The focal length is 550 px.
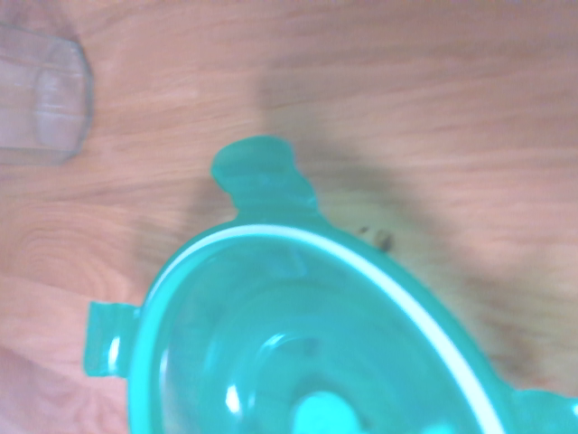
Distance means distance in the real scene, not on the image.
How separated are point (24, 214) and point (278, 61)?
21.6cm

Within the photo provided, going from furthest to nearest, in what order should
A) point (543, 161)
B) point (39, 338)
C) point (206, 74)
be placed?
point (39, 338) → point (206, 74) → point (543, 161)

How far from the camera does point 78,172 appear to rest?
0.959 feet

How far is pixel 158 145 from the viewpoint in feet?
0.808

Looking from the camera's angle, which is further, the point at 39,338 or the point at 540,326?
the point at 39,338

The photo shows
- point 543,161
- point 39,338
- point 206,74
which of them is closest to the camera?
point 543,161

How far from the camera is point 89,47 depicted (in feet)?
0.908

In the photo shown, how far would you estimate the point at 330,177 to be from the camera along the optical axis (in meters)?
0.185

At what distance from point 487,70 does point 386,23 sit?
0.037 metres

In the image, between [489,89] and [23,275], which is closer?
[489,89]

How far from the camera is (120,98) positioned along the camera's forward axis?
26.2 cm

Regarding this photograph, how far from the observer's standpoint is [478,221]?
0.153 meters

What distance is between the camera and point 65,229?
12.05 inches

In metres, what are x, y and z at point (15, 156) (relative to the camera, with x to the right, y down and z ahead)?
(-0.137, -0.027, 0.276)

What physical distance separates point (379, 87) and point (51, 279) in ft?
0.781

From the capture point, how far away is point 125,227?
0.880 feet

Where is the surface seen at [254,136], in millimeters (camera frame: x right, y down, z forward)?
(-14, -29, 208)

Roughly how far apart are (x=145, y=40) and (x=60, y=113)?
0.206ft

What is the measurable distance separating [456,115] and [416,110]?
0.013m

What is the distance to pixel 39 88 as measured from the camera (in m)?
0.267

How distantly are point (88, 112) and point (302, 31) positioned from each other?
13.7cm

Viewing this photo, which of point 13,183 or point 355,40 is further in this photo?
point 13,183

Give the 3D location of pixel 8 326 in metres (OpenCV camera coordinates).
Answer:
(-0.186, 0.076, 0.366)
